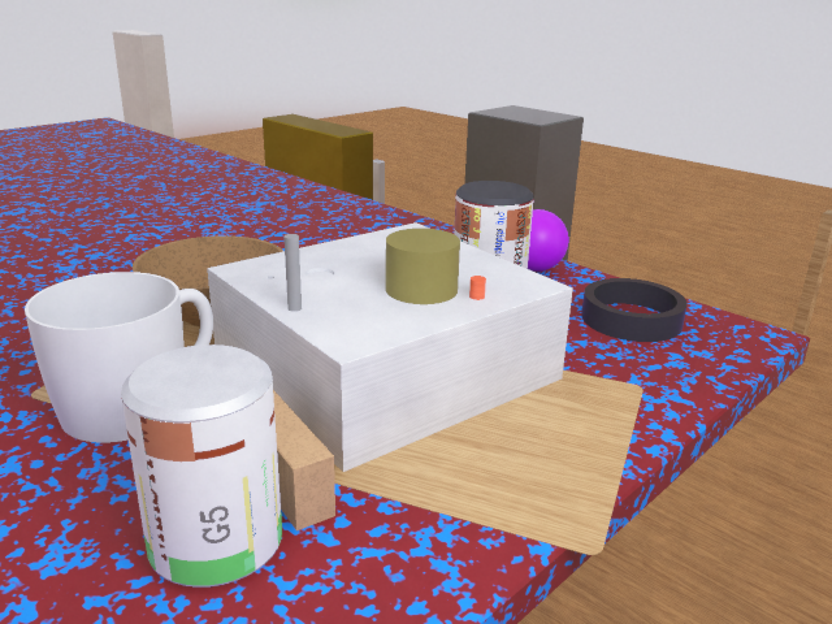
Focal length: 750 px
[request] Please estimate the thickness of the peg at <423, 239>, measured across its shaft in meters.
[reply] 0.054
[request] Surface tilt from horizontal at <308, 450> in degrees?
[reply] 0
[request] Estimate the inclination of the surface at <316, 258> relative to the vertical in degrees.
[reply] 90
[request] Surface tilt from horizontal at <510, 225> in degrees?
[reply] 90
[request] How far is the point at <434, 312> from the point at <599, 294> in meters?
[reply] 0.267
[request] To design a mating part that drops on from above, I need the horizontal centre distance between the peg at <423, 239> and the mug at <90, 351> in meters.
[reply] 0.223
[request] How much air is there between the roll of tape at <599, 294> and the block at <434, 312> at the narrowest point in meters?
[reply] 0.094
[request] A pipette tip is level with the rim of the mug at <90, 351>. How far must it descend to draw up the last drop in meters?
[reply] 0.083
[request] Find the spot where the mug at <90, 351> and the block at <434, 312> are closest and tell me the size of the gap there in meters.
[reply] 0.010
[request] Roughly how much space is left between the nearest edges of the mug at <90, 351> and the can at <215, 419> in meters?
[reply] 0.085
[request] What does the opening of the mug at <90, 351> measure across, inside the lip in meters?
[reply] 0.094
